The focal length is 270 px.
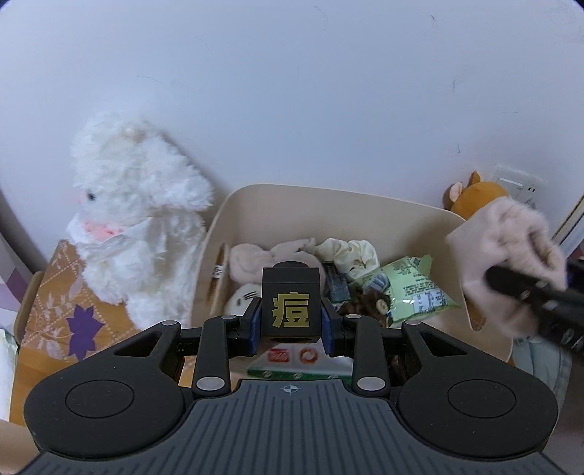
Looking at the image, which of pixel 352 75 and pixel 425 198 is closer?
pixel 352 75

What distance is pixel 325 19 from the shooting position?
201mm

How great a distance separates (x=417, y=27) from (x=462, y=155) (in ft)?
0.612

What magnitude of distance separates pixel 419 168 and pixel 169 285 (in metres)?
0.347

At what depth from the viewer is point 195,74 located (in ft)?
0.726

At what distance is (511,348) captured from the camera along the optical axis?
0.641ft

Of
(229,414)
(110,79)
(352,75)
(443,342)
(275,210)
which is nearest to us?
(229,414)

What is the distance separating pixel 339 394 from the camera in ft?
0.187

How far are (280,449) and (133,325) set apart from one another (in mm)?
344

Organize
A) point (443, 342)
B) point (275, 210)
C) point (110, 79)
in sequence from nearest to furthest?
point (443, 342)
point (110, 79)
point (275, 210)

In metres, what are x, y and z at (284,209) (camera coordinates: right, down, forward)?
(-0.007, -0.040, 0.338)

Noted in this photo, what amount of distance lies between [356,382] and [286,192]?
275 millimetres

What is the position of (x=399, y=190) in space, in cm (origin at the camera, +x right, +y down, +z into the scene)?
(15.4, -7.2, 35.6)

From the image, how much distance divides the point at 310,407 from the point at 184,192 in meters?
0.201

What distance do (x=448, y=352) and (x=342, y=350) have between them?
0.141ft

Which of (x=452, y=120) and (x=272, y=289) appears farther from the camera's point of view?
(x=452, y=120)

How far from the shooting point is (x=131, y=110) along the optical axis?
21.9cm

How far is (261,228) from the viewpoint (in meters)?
0.351

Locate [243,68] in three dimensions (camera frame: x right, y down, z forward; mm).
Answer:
(-48, -176, 234)

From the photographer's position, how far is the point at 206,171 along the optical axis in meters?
0.309

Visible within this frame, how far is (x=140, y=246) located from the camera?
225 millimetres

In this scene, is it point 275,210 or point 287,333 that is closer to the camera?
point 287,333

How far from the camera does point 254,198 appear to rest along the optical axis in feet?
1.042
